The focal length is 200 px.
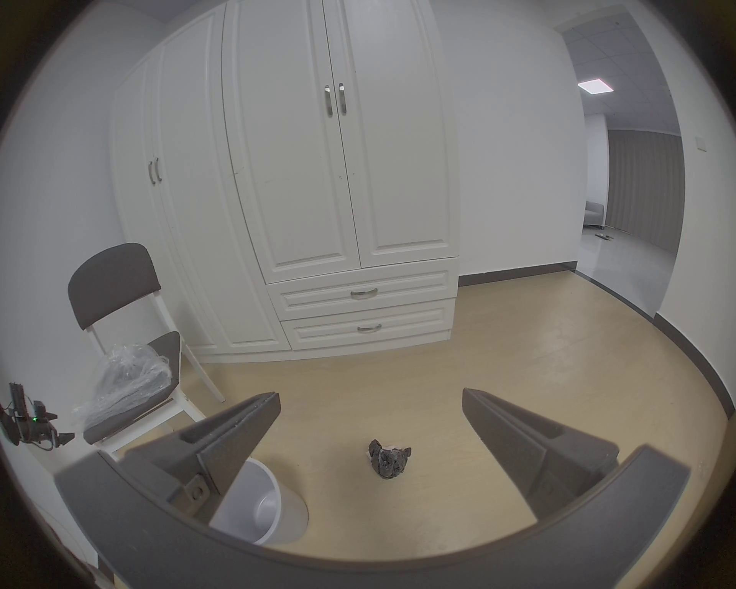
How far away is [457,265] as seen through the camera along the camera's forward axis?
0.758 m

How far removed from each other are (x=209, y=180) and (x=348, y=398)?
101.0 centimetres

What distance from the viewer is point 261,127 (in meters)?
0.494

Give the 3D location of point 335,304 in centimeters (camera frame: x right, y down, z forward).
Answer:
(-13.7, 3.9, 82.0)

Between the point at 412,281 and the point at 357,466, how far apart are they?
0.692 meters

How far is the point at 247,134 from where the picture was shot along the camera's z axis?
497mm

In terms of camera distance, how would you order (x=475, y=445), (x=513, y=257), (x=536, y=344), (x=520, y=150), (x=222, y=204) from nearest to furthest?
(x=475, y=445) → (x=222, y=204) → (x=536, y=344) → (x=520, y=150) → (x=513, y=257)

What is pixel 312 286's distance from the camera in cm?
77.5

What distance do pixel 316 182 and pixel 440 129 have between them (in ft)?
1.512

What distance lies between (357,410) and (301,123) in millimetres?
1037

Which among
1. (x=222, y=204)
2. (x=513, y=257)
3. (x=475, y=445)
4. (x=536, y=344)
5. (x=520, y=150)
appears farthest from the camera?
(x=513, y=257)

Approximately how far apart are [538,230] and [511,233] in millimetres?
288

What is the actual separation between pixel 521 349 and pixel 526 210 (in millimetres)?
1047

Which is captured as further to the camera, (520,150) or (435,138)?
(520,150)

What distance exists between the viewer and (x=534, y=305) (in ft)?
3.587

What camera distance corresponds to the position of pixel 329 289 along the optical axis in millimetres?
786

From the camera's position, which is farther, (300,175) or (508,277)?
(508,277)

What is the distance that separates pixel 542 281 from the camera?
4.360 feet

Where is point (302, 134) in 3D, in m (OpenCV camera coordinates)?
(-0.217, -0.524, 0.523)

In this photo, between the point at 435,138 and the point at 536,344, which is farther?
the point at 536,344

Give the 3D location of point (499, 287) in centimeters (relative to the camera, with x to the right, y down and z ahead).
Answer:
(99.4, -5.7, 135.2)

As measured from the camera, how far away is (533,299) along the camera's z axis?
114.9 cm

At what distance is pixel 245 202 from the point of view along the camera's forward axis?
0.610 metres
